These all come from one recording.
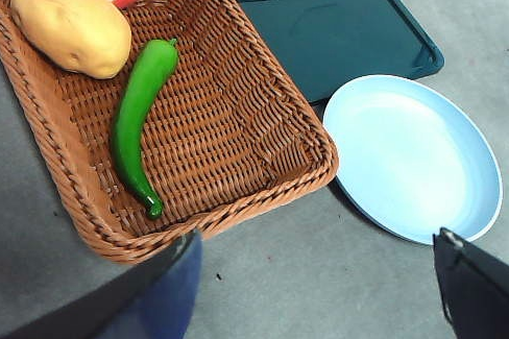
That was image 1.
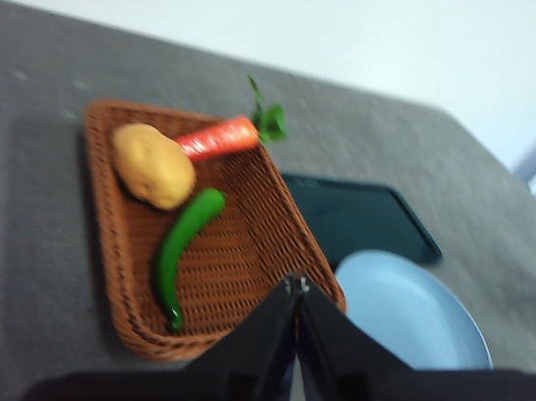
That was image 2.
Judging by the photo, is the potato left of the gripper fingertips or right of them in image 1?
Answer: Left.
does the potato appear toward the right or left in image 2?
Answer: Left.
